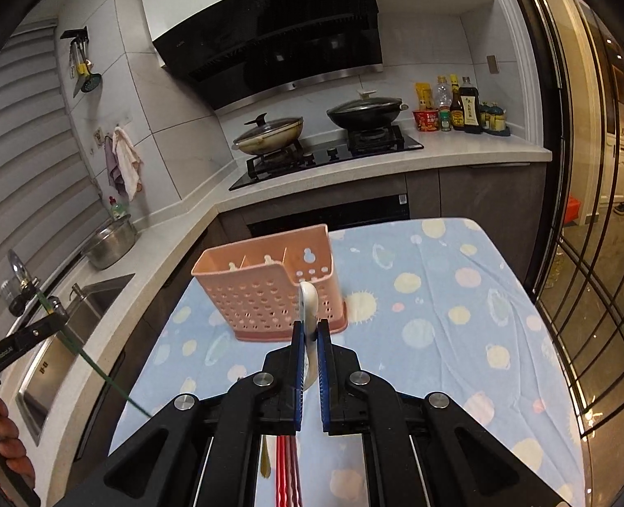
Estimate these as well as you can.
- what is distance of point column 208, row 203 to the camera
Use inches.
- 36.2 in.
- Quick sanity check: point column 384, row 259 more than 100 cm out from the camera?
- No.
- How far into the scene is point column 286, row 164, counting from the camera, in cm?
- 99.8 cm.
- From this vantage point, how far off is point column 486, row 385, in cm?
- 21.9 cm.
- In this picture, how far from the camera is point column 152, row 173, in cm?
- 82.6 cm.
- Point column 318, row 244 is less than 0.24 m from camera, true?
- No.
